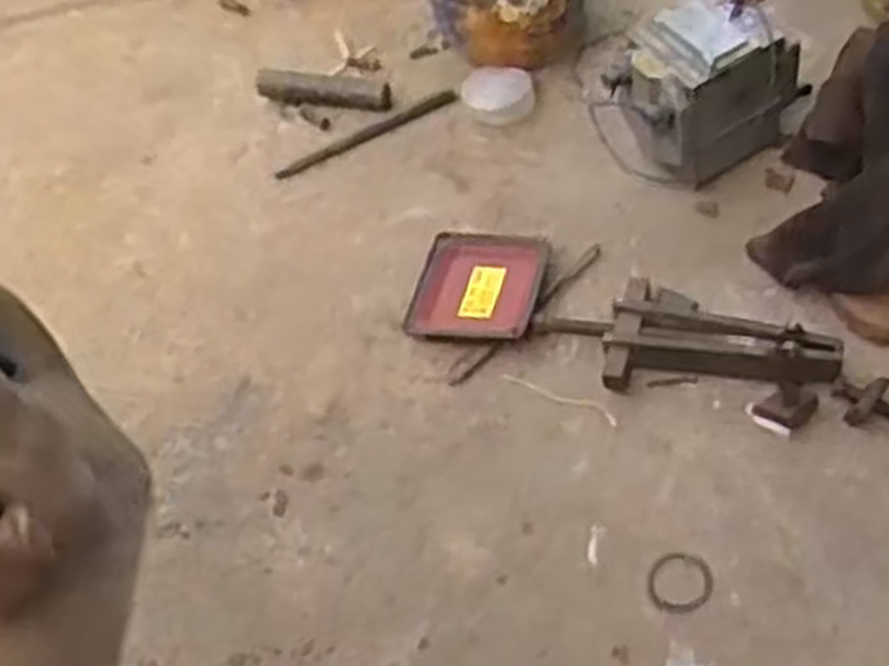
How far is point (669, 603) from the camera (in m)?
0.904
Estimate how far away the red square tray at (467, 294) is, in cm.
105.4
